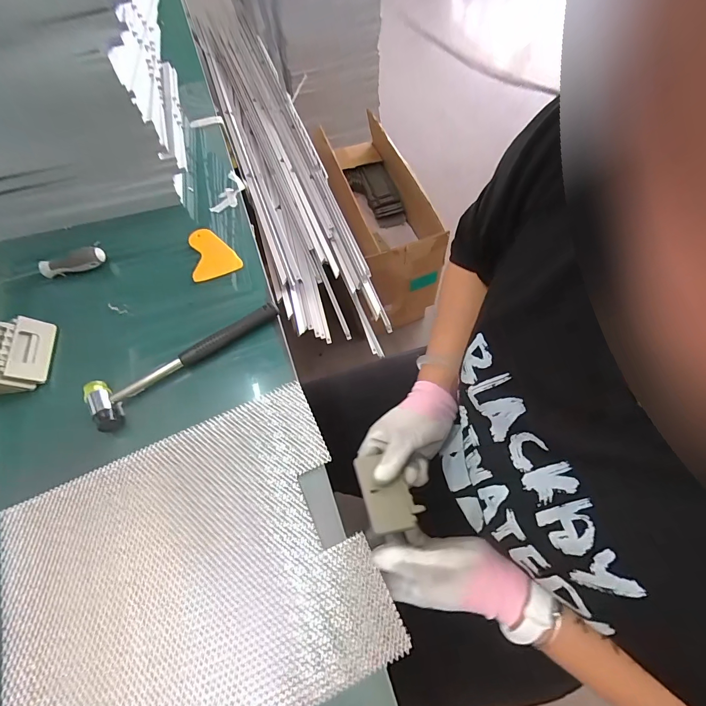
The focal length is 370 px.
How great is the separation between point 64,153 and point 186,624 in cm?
62.2

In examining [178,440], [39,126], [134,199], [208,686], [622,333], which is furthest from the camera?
[134,199]

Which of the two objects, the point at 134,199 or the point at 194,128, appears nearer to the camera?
the point at 134,199

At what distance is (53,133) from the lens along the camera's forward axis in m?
0.499

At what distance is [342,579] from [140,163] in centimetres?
61.7

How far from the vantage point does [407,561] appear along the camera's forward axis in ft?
1.035

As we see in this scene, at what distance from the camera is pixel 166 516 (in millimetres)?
375

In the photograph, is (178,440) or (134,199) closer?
(178,440)

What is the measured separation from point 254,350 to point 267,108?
838 millimetres

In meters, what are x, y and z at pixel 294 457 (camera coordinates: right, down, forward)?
(-0.063, 0.113, 0.400)

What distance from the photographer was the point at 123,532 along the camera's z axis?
0.373 meters

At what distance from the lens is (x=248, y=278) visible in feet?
2.680

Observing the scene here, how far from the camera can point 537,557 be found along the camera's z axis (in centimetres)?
26.6

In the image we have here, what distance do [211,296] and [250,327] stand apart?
1.282 feet

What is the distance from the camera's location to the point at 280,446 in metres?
0.407

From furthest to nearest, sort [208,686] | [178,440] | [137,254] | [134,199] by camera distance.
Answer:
[137,254]
[134,199]
[178,440]
[208,686]

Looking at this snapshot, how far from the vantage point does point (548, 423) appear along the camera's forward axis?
0.883ft

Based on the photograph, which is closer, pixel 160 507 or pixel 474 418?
pixel 474 418

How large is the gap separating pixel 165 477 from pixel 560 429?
37.7 cm

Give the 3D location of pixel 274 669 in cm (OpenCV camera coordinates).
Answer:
(-6.6, 26.7, 31.2)

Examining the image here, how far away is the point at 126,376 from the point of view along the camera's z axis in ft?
2.794

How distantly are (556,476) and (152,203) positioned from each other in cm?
65.8

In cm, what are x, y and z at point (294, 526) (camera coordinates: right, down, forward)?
(-5.9, 17.3, 36.8)
